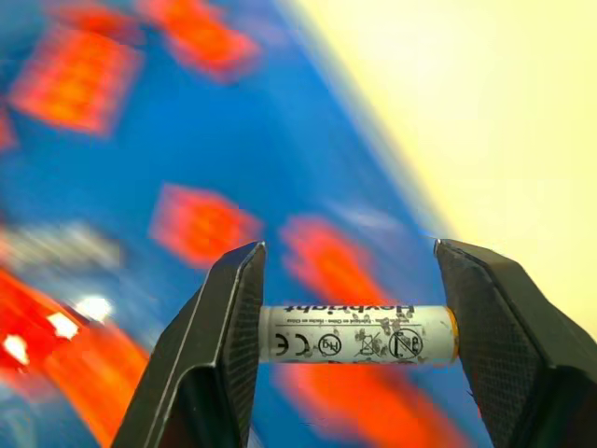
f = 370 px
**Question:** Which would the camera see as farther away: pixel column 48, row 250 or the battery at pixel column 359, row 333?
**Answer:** Pixel column 48, row 250

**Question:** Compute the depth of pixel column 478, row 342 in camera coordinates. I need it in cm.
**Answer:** 7.6 cm

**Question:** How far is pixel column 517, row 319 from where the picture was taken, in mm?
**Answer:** 64 mm

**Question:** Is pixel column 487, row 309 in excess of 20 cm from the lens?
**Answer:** No

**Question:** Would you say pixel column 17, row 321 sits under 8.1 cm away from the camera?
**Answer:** No

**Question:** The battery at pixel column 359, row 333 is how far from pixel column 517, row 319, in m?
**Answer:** 0.034 m

